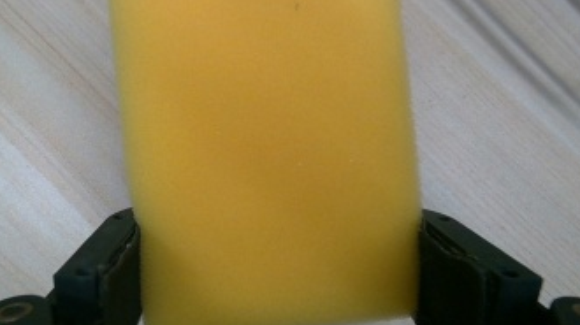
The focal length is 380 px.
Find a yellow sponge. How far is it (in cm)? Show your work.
Pixel: (266, 104)
Edge pixels: (129, 171), (412, 141)
Apparent size = sqrt((412 - 129)^2 + (171 - 141)^2) = 285 px
Actual size ≈ 6.8 cm
Distance = focal length * actual size / apparent size = 380 * 6.8 / 285 = 9.1 cm
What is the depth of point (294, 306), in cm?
8.9
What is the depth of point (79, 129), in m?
0.14
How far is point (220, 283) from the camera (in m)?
0.09
